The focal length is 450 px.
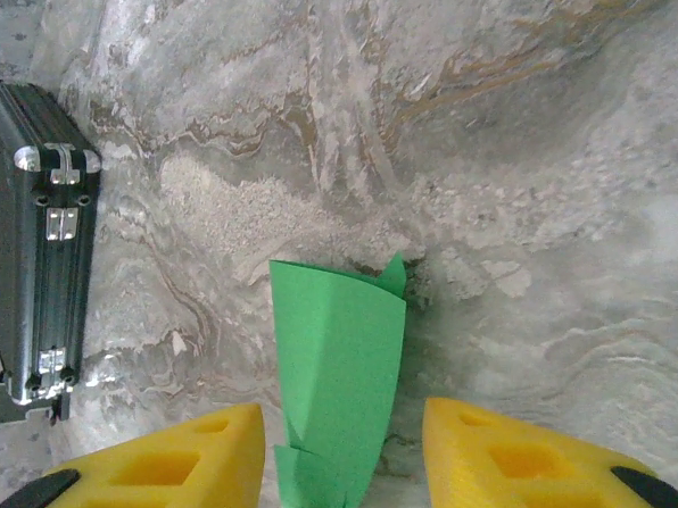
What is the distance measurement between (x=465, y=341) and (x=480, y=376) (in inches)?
0.52

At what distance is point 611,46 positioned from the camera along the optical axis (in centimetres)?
12.0

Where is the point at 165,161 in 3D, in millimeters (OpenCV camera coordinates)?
(-123, -65, 313)

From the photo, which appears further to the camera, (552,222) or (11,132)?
(11,132)

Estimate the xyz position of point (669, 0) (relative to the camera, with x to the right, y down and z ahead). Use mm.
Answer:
(83, -64, 111)

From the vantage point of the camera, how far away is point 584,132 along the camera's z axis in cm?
12.7

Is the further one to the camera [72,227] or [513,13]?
[72,227]

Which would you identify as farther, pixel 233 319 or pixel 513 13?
pixel 233 319

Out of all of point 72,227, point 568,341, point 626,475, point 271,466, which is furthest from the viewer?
point 72,227

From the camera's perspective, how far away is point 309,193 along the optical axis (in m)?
0.211

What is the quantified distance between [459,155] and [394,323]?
0.210 feet

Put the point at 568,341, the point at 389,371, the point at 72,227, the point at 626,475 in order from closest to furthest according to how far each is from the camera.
the point at 626,475 < the point at 568,341 < the point at 389,371 < the point at 72,227

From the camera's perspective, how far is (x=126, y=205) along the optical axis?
1.216ft

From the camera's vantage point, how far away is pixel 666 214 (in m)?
0.115

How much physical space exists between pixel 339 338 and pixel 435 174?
73 mm

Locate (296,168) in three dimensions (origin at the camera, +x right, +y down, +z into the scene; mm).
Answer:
(-21, -41, 216)

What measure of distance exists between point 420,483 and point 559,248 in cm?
11.1

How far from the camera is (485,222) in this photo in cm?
15.1

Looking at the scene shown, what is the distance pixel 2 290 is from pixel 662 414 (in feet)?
1.829

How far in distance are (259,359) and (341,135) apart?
0.135m

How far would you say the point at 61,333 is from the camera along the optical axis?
466mm

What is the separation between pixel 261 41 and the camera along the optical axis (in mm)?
226

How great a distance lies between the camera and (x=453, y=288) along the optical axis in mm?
162
